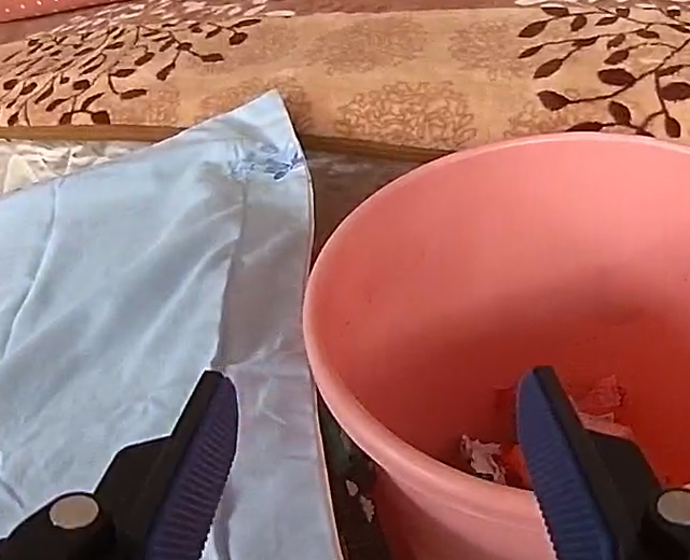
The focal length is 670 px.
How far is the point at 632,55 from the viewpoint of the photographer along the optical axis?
42.1cm

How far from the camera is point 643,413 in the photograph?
38.4cm

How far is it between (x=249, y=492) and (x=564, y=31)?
1.346 ft

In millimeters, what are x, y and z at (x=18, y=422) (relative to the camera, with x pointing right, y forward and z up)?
(-152, 280, -69)

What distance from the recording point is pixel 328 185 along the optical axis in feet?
1.71

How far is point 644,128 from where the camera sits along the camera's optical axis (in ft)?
1.28

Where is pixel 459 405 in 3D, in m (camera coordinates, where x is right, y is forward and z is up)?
(0.068, 0.391, -0.076)

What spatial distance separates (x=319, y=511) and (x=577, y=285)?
0.21 meters

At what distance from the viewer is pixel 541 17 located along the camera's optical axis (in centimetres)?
48.7

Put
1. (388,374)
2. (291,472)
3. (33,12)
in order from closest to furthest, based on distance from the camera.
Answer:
(291,472) → (388,374) → (33,12)

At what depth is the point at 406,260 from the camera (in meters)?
0.31

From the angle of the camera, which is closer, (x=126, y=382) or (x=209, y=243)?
(x=126, y=382)

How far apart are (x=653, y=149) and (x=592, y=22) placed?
21.8cm

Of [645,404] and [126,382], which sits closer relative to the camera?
[126,382]

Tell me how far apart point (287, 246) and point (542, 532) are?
22.3cm

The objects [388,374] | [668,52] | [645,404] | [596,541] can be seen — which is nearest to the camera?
[596,541]

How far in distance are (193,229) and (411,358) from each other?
136 mm

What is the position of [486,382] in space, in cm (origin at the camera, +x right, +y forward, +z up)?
(8.5, 39.2, -6.3)

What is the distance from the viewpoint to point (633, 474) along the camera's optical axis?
8.8 centimetres

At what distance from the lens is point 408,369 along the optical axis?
33.9 cm

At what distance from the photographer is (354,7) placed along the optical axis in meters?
0.58

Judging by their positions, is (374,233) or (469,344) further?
(469,344)

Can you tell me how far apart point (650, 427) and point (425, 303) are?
18.0cm
